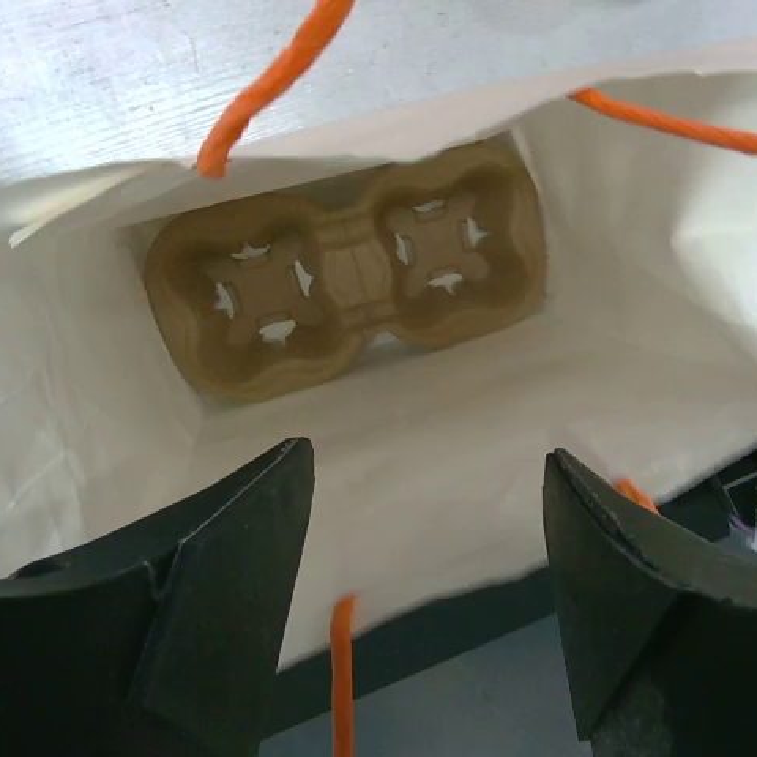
Pushing the white paper bag at (693, 327) from its left side in the image, would it travel toward the middle or the edge of the photo?
A: the middle
B: the edge
=> B
From the camera's view, which way, left or right, would the gripper need to slide to meet the brown cup carrier at (272, 287)?
A: right
B: left
=> B
If the white paper bag at (693, 327) slid sideways at a constant speed, which way, right or left, would get it out of the photo sooner?
A: left
B: right
=> B
